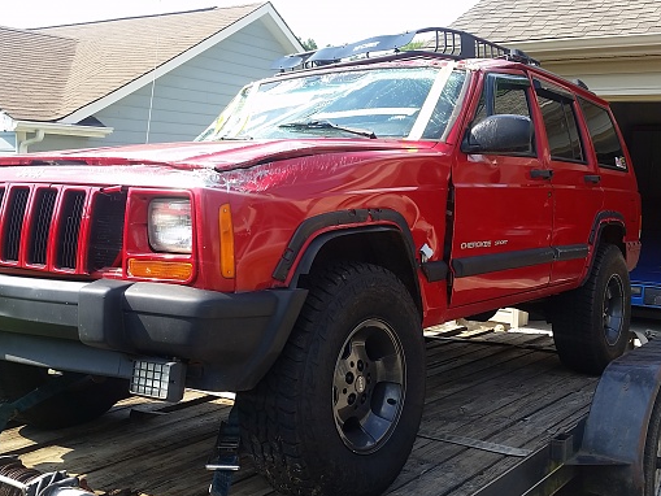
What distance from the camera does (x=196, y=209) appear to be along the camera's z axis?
7.93 feet

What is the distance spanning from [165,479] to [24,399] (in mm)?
625

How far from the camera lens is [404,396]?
119 inches

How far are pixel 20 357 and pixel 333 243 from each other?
47.1 inches

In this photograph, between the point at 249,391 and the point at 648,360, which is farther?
the point at 648,360

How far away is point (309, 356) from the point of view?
262 cm

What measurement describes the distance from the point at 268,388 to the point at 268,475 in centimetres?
30

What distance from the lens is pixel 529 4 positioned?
11351 mm

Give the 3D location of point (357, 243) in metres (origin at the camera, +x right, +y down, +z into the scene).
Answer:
(0.11, -0.02, 3.15)

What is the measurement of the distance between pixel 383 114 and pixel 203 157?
146 cm

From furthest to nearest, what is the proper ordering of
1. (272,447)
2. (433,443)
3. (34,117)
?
(34,117) > (433,443) > (272,447)

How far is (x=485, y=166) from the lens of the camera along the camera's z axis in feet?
12.7

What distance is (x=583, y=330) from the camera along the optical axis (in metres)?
5.07

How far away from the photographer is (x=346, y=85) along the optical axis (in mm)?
4218

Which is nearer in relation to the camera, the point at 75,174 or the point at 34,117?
the point at 75,174

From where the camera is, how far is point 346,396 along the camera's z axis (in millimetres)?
2875

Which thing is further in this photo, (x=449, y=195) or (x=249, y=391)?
(x=449, y=195)

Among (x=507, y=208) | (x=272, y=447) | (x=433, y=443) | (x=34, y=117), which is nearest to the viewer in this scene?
(x=272, y=447)

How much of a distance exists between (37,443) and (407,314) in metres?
1.60

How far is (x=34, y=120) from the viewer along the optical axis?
405 inches

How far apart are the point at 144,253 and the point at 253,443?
713 mm

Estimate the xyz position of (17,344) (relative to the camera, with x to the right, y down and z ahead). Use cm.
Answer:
(-111, 34, 283)

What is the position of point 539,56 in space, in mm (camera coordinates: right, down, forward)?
(2565, -2353, 9970)
